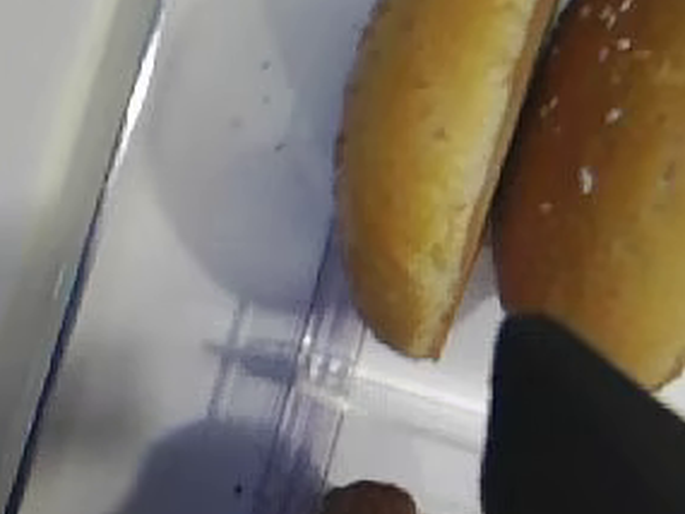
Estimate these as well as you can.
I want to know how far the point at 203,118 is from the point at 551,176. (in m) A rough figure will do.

0.10 metres

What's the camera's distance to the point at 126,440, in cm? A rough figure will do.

28 centimetres

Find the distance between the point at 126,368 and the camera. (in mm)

284 millimetres

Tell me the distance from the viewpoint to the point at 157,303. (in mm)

285 millimetres

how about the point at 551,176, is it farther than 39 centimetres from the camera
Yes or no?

no

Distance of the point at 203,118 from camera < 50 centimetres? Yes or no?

yes

